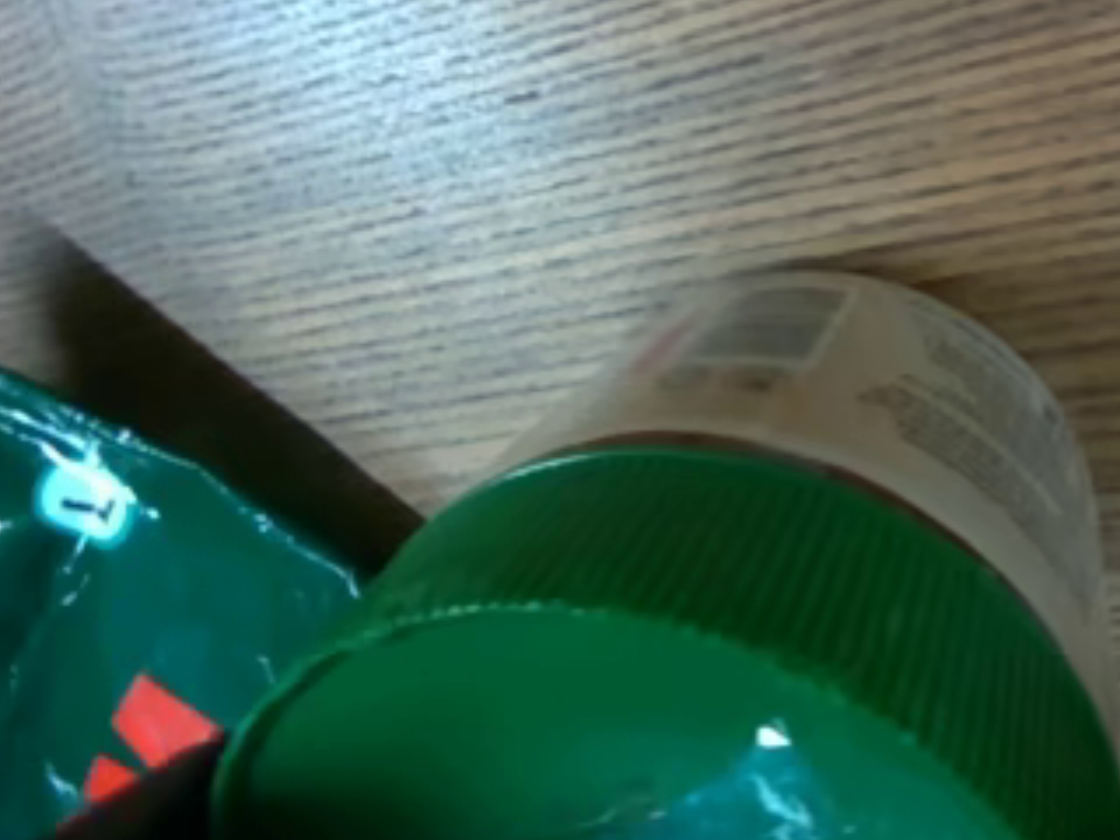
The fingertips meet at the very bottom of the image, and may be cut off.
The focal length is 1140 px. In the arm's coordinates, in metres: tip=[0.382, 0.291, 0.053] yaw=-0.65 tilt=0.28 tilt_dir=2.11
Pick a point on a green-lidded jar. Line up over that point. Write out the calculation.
Green-lidded jar: at (677, 768)
Where the gripper would land: (839, 497)
Error right in the image ≈ 0.003 m
Error up in the image ≈ 0.020 m, after correcting for the viewing angle (in raw pixels, the point is below the landing spot)
Image right, in the arm's axes = (cos(yaw), sin(yaw)) = (cos(-0.65), sin(-0.65)) = (0.796, -0.605)
Image up, in the arm's axes = (-sin(yaw), cos(yaw)) = (0.605, 0.796)
Move = error right × image right + error up × image up = 0.003 × (0.796, -0.605) + 0.020 × (0.605, 0.796) = (0.014, 0.014) m
Target = tip + move = (0.382, 0.291) + (0.014, 0.014) = (0.396, 0.305) m
Distance to move = √(0.014² + 0.014²) = 0.01980 m
Lined up before the move (within 0.02 m)? 0.01980 < 0.02, so yes
